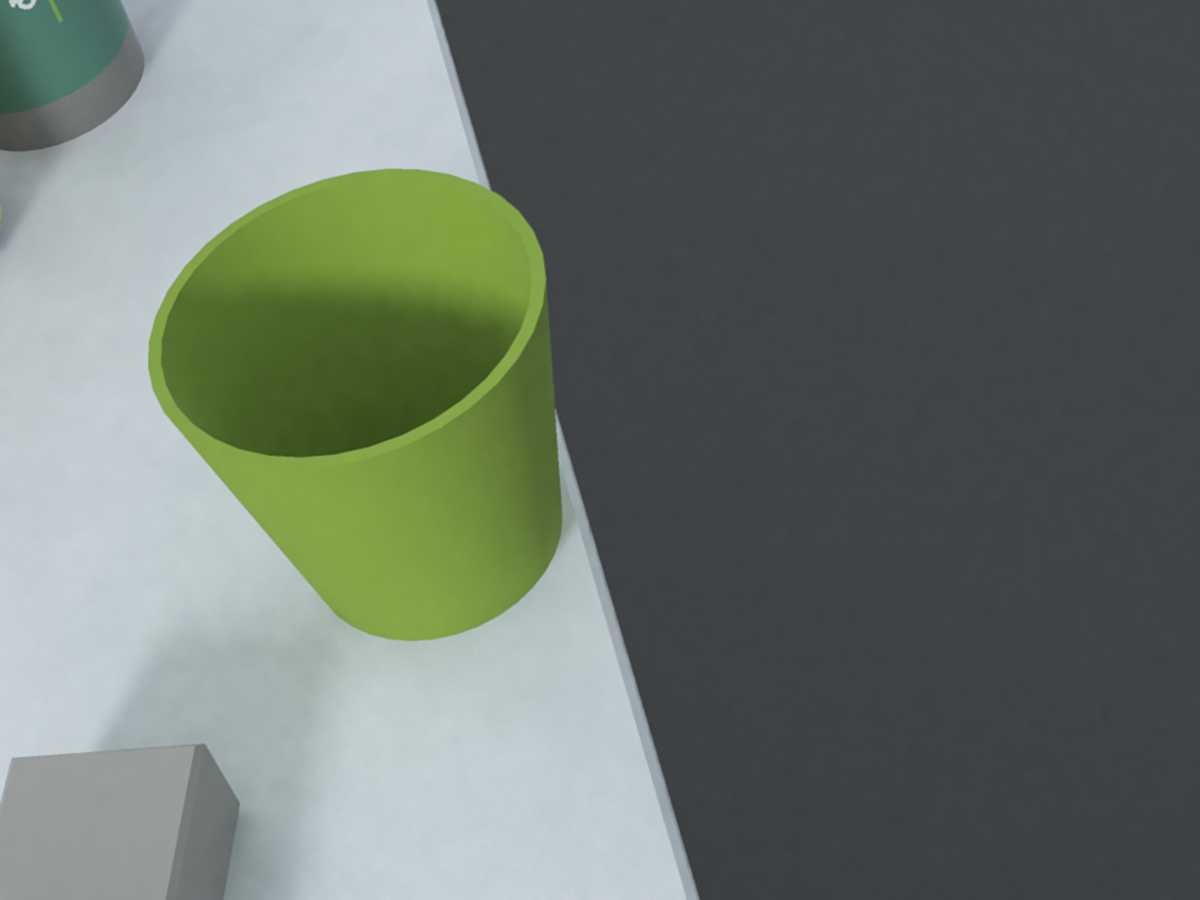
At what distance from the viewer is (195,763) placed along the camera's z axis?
0.50 metres

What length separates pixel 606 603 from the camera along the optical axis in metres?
0.54

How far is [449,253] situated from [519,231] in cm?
3.4

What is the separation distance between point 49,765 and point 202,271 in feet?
0.38

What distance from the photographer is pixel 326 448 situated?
56.8 centimetres

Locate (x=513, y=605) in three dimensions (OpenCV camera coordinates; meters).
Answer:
(-0.020, 0.036, 0.546)

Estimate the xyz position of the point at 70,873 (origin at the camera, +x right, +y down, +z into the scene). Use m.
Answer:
(-0.111, 0.088, 0.488)

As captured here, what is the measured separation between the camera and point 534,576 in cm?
54.6

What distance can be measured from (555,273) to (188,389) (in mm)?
1095

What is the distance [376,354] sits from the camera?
0.56 m

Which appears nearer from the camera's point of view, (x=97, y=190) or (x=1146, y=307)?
(x=97, y=190)

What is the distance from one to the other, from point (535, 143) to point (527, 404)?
1.22 metres

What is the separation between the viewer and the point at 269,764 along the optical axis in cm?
53.1

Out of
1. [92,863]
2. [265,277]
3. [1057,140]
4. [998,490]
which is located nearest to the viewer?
[92,863]

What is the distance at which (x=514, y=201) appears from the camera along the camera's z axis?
5.452 ft

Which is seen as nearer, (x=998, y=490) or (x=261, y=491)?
(x=261, y=491)

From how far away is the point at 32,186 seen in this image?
684mm
